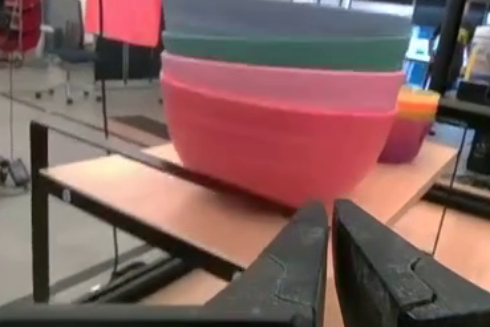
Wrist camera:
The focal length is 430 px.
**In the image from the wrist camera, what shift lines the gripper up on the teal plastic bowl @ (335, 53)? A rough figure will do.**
Right by 1 cm and up by 3 cm

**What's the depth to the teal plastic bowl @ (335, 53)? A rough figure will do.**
20 cm

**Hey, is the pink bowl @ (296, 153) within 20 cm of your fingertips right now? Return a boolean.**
True

